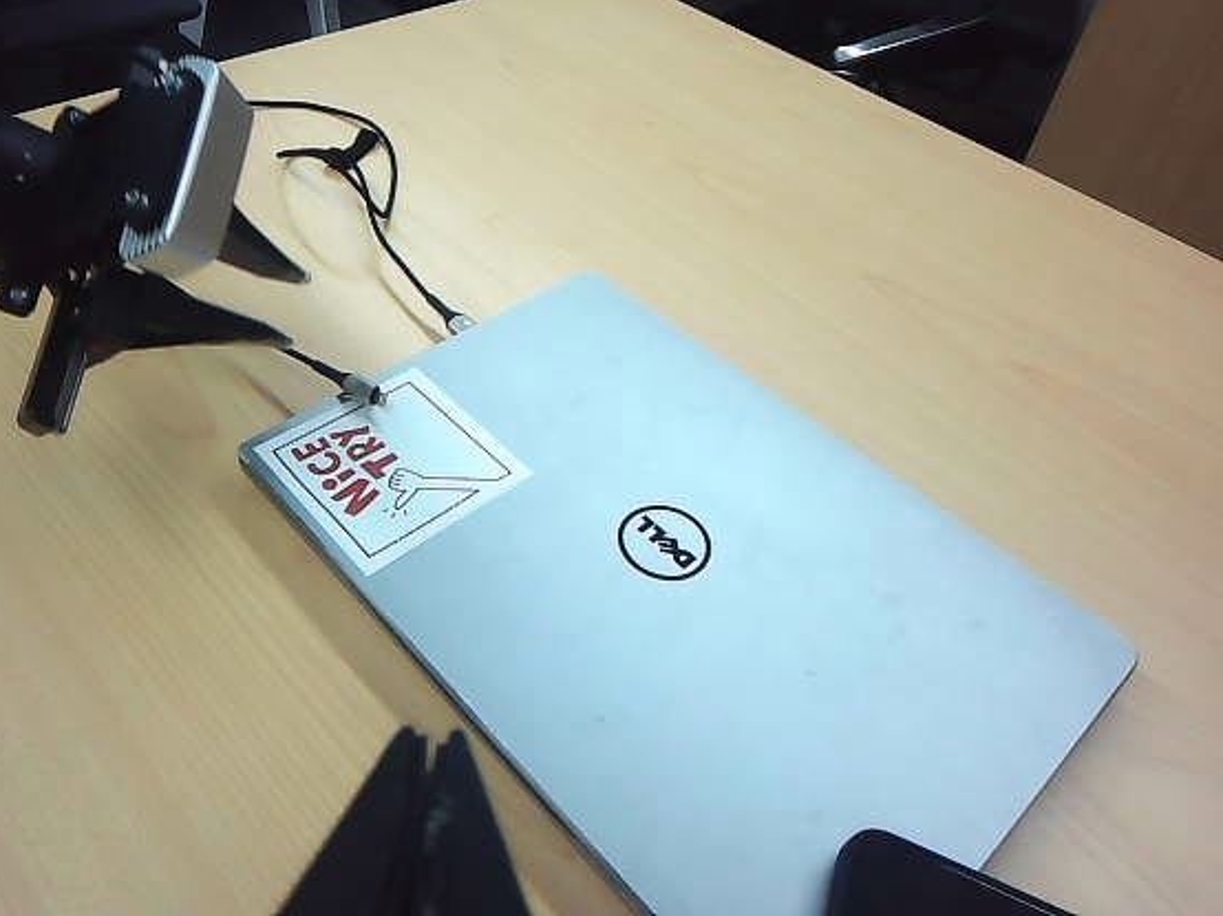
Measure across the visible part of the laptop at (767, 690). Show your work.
Actual size ~ 31.5 cm
Edges: (355, 400), (994, 850)
Size in pixels = sqrt((994 - 355)**2 + (850 - 400)**2) = 782 px
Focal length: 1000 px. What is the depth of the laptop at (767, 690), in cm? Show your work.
Depth = focal length * actual size / size in pixels = 1000 * 31.5 / 782 = 40.3 cm
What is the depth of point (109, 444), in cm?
47.5
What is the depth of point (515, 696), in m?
0.374
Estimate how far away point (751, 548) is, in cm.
43.3
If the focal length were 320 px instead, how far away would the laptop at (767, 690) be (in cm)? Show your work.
Depth = focal length * actual size / size in pixels = 320 * 31.5 / 782 = 12.9 cm
